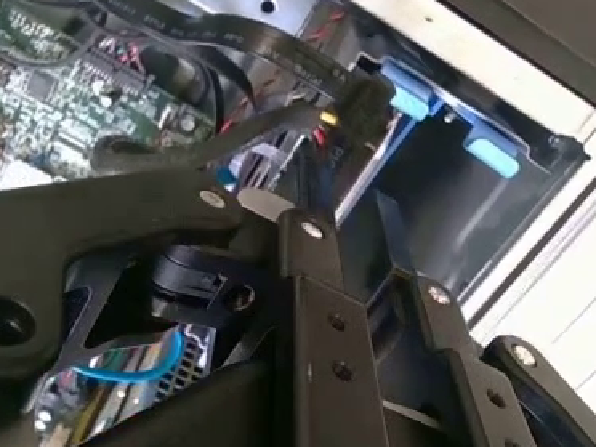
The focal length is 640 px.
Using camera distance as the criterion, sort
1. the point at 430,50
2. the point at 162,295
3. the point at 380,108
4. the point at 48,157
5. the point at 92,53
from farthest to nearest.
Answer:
the point at 48,157 → the point at 92,53 → the point at 430,50 → the point at 380,108 → the point at 162,295

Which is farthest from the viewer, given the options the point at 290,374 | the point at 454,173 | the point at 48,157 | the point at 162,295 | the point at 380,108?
the point at 48,157

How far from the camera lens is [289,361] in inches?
3.33

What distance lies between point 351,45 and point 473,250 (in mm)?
79

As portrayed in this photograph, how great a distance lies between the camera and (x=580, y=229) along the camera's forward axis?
0.36 meters

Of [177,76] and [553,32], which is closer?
[553,32]

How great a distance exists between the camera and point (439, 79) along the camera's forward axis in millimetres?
176

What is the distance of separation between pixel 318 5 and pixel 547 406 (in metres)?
0.16

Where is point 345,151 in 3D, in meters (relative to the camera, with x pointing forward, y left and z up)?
(0.188, -0.014, 0.021)

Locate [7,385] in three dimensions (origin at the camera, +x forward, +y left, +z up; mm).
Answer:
(66, 30, -17)

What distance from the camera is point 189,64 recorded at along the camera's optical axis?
317mm

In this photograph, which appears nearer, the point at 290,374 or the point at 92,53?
the point at 290,374

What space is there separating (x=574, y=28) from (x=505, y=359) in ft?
0.29

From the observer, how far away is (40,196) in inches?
3.58

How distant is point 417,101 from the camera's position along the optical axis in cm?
17.3

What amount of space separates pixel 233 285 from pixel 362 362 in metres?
0.03

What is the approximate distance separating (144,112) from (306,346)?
263 millimetres

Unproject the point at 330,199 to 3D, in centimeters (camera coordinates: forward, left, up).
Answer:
(14.0, -0.7, 0.5)

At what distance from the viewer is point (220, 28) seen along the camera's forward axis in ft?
0.47

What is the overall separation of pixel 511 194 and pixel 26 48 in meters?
0.24

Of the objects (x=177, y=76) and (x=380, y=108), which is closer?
(x=380, y=108)

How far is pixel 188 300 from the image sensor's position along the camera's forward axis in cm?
10.8

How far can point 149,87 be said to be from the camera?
0.32 m
